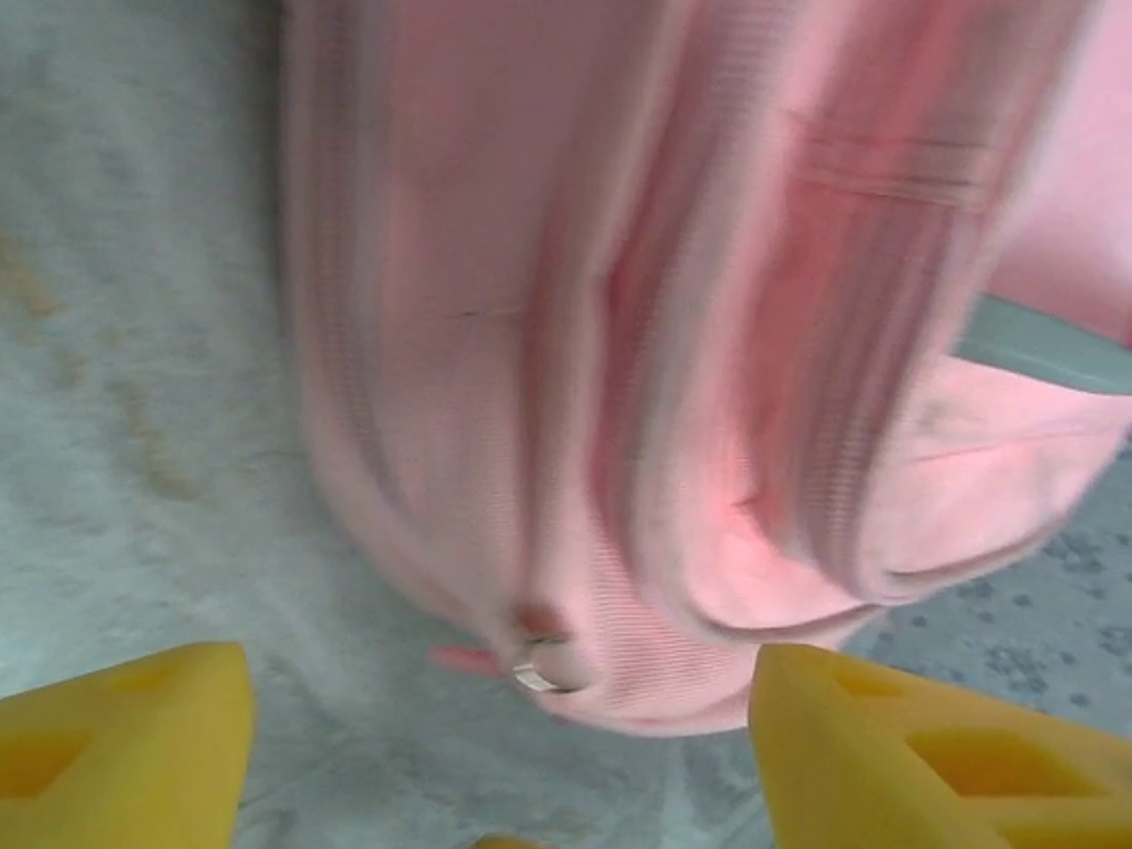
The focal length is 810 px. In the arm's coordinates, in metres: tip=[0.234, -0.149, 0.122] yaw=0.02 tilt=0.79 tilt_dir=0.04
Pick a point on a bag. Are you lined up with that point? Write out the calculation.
Bag: pixel (669, 177)
Spot straight below the gripper: (114, 398)
Error right in the picture ≈ 0.043 m
Error up in the picture ≈ 0.051 m
Picture right, in the arm's axes = (cos(yaw), sin(yaw)) = (cos(0.02), sin(0.02)) = (1.000, 0.020)
Picture up, in the arm's axes = (-sin(yaw), cos(yaw)) = (-0.020, 1.000)
Move = error right × picture right + error up × picture up = 0.043 × (1.000, 0.020) + 0.051 × (-0.020, 1.000) = (0.042, 0.052) m
Goal = tip + move = (0.234, -0.149) + (0.042, 0.052) = (0.276, -0.097) m
Distance to move = √(0.042² + 0.052²) = 0.067 m
Lined up (within 0.02 m)? 0.067 ≥ 0.02, so no
